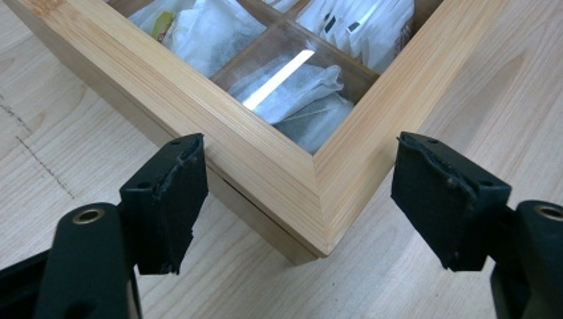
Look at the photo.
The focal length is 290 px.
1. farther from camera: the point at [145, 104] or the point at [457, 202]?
Probably the point at [145, 104].
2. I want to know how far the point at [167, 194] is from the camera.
Maybe 7.2 cm.
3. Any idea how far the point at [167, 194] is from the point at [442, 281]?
Approximately 16.9 cm.
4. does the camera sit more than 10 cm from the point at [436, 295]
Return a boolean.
true
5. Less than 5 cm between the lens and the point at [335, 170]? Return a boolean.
false
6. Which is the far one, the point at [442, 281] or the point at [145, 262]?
The point at [442, 281], I'd say.
